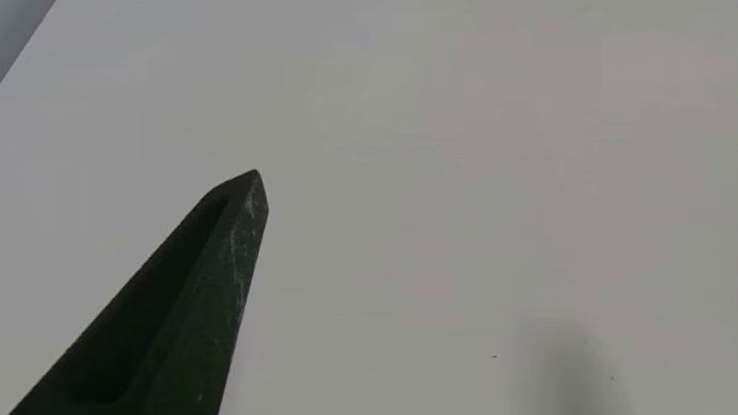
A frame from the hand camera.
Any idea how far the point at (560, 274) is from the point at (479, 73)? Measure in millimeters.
I'd say 108mm.
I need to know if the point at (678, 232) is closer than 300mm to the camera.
yep
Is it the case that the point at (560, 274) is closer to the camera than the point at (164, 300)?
nope
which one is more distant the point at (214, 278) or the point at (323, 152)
Probably the point at (323, 152).
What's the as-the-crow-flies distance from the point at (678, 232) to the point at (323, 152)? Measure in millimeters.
My estimate is 134mm.
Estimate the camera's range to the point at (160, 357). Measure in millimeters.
Depth: 82mm.
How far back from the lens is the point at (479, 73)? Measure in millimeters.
Depth: 280mm.
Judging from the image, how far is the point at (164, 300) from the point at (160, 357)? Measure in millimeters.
approx 10mm
